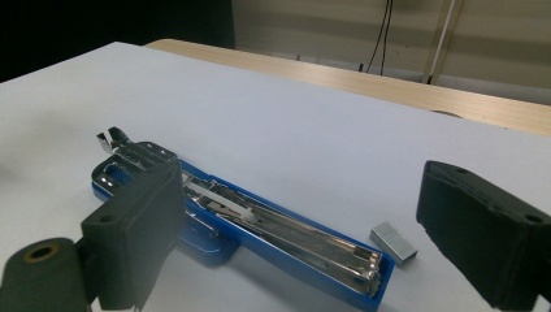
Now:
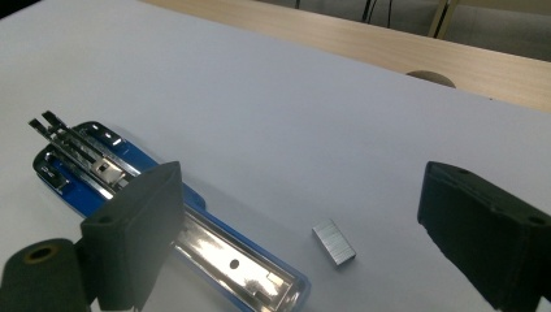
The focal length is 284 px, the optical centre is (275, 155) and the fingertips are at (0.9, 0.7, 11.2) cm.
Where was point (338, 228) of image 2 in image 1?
[396, 228]
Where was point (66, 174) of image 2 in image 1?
[127, 183]
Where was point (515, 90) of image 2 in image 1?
[520, 124]
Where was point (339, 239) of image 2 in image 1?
[399, 238]
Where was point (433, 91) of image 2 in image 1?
[442, 121]
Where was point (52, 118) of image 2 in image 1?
[116, 134]
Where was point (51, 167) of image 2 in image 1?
[110, 177]
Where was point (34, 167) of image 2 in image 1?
[93, 178]
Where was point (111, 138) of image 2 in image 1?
[166, 155]
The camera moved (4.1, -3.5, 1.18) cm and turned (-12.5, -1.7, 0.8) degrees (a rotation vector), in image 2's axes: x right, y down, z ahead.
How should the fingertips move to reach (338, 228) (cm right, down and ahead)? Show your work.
Same point in image 1: (396, 228)
Lens distortion: small
Corrected for the turn = (396, 228) rotated by (12.5, 1.7, -0.8) degrees = (403, 163)
Parallax in x = 403 - 338 = 65 px
Pixels from centre = 403 - 275 = 128 px
Depth = (focal length * move right - pixels from centre * move ahead) / parallax = (284 * 4.1 - 128 * 1.18) / 65 = (1164.4 - 151.04) / 65 = 1013.36 / 65 = 15.6 cm
Right of the camera = (x - centre x) * depth / focal length = (338 - 275) * 15.6 / 284 = 3.5 cm
Down from the camera = (y - centre y) * depth / focal length = (228 - 155) * 15.6 / 284 = 4.0 cm
Offset = (right, down, depth) - fingertips = (3.5, 4.0, 15.6) - (0.9, 0.7, 11.2) = (2.6, 3.3, 4.4) cm
Between the fingers? no
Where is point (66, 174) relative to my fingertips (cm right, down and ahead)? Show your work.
Same point in image 1: (127, 183)
Lens distortion: small
Corrected for the turn = (127, 183) rotated by (12.5, 1.7, -0.8) degrees = (137, 123)
Parallax in x = 137 - 66 = 71 px
Pixels from centre = 137 - 275 = -138 px
Depth = (focal length * move right - pixels from centre * move ahead) / parallax = (284 * 4.1 - (-138) * 1.18) / 71 = (1164.4 - (-162.84)) / 71 = 1327.24 / 71 = 18.7 cm
Right of the camera = (x - centre x) * depth / focal length = (66 - 275) * 18.7 / 284 = -13.8 cm
Down from the camera = (y - centre y) * depth / focal length = (174 - 155) * 18.7 / 284 = 1.3 cm
Offset = (right, down, depth) - fingertips = (-13.8, 1.3, 18.7) - (0.9, 0.7, 11.2) = (-14.7, 0.6, 7.5) cm
Between the fingers? no
